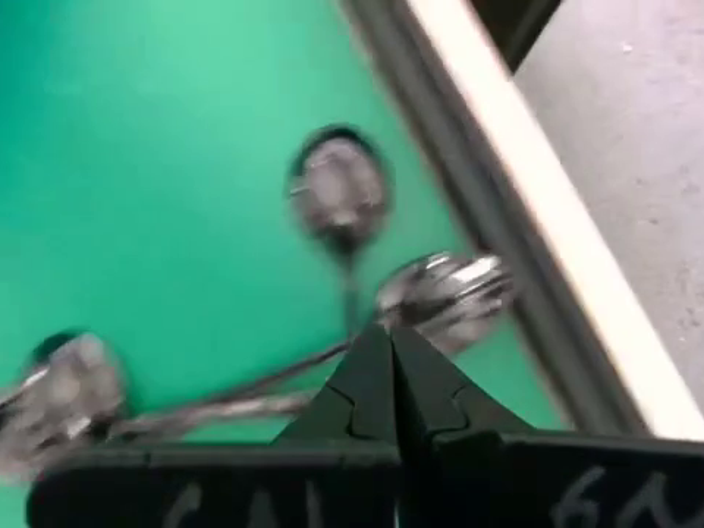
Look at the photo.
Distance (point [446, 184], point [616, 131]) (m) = 1.054
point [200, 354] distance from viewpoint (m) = 0.193
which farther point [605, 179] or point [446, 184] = point [605, 179]
